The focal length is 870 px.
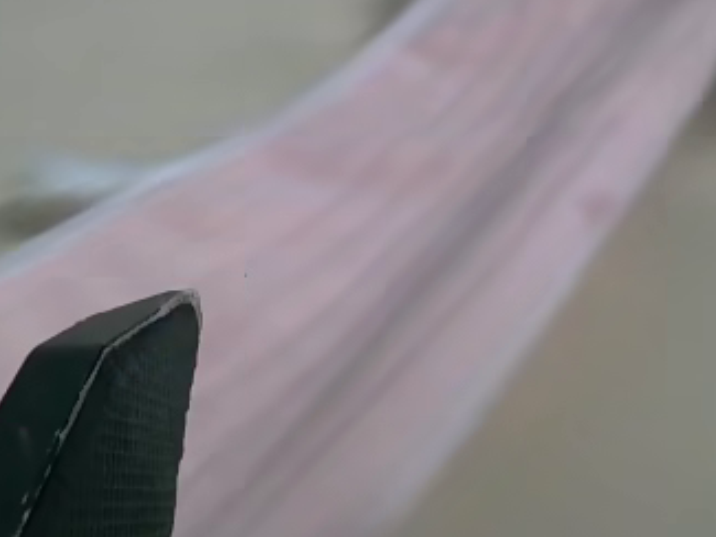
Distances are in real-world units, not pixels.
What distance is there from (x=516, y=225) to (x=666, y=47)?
9.5cm

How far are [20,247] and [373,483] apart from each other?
10.1 centimetres

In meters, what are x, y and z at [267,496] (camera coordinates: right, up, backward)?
(-0.016, -0.041, -0.159)

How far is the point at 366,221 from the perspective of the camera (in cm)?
22.7

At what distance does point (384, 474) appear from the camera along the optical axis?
0.546ft

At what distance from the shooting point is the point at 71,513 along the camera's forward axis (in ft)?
0.218

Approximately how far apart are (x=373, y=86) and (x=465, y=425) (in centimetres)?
13.6

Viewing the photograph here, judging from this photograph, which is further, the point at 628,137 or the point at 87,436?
the point at 628,137

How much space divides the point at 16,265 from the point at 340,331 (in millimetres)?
75

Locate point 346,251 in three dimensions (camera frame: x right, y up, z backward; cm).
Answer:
(-0.3, 0.4, -21.7)

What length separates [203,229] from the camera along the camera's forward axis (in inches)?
8.64

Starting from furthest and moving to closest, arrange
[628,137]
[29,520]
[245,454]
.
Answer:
[628,137]
[245,454]
[29,520]

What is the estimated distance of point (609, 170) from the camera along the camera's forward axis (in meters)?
0.243

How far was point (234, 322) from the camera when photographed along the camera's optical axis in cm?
19.5

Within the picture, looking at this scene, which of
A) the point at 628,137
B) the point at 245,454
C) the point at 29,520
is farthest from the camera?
the point at 628,137

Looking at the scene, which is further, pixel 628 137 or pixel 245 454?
pixel 628 137

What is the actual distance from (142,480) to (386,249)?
0.464 ft

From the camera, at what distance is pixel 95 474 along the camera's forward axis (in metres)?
0.071

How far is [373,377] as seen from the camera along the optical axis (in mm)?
186

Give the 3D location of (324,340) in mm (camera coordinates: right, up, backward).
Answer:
(-7, -16, -193)

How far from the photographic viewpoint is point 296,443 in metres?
0.169

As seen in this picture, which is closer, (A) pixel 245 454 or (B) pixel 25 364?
(B) pixel 25 364
